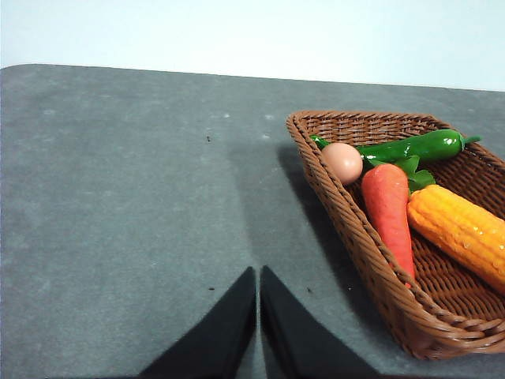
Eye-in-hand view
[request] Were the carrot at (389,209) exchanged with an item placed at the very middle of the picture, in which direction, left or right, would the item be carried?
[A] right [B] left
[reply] [A]
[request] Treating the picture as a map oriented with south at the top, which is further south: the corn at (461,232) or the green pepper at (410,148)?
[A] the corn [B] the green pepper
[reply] [B]
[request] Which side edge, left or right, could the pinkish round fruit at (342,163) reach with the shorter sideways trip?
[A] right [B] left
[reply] [A]
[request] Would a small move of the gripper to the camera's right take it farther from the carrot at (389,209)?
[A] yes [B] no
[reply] [B]
